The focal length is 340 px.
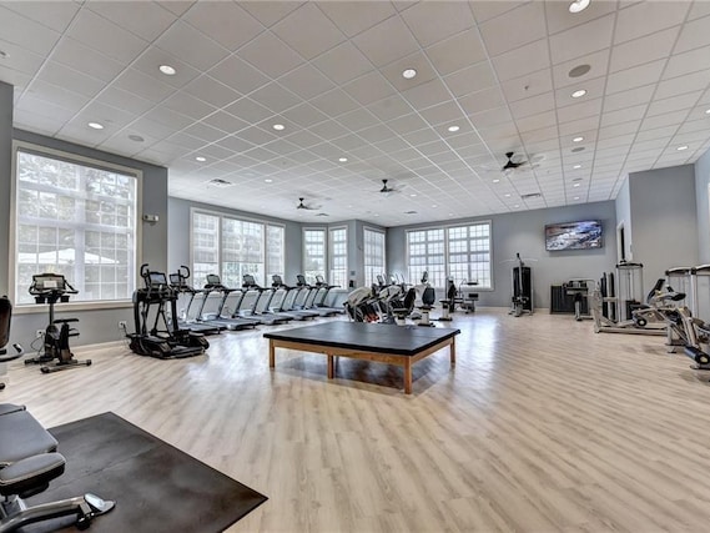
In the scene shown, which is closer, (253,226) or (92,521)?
(92,521)

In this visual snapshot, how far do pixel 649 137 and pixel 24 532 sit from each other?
846 cm

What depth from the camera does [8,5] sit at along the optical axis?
2907mm

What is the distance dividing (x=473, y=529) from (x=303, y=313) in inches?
358

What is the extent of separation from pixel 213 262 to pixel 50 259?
4540 millimetres

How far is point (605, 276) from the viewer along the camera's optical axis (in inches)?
389

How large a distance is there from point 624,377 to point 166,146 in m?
7.58

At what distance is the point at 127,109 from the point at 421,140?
4.33 meters

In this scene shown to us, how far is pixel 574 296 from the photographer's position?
10477mm

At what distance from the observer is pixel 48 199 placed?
5.67m

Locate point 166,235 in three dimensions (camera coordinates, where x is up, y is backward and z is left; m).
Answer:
(0.64, -6.94, 3.85)

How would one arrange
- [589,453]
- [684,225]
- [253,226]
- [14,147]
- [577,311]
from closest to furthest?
[589,453], [14,147], [684,225], [577,311], [253,226]

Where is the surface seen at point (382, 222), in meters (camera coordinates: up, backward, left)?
(1.81, -14.00, -1.14)

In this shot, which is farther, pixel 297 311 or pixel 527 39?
pixel 297 311

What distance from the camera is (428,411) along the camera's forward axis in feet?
10.1

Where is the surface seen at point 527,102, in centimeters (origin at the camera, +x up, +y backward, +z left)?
(217, -446, -229)

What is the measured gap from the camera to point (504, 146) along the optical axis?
5.96 metres

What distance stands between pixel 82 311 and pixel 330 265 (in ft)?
27.7

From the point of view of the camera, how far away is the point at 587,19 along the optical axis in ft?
9.83

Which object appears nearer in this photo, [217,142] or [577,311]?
[217,142]

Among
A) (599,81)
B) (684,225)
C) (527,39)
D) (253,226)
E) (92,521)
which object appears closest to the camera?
(92,521)

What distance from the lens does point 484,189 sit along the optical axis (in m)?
8.87

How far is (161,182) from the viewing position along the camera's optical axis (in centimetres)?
697
